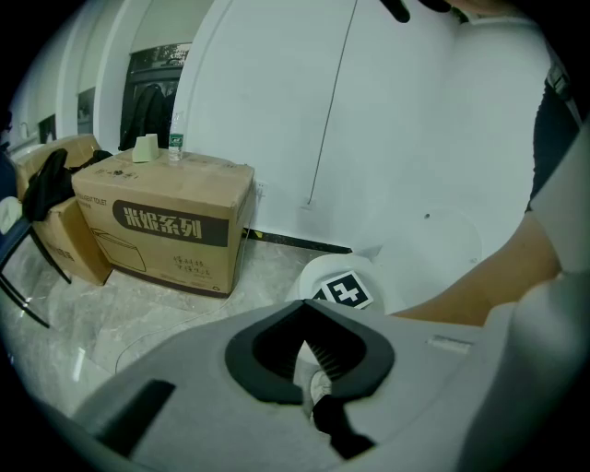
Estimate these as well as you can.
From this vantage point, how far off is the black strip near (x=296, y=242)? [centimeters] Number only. 112.1
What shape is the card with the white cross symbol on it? The card with the white cross symbol is square.
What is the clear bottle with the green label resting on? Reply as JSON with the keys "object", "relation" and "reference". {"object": "clear bottle with green label", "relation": "on", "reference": "cardboard box"}
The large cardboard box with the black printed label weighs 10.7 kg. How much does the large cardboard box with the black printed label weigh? 10.7 kg
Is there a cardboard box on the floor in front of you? Yes, there is a cardboard box on the floor.
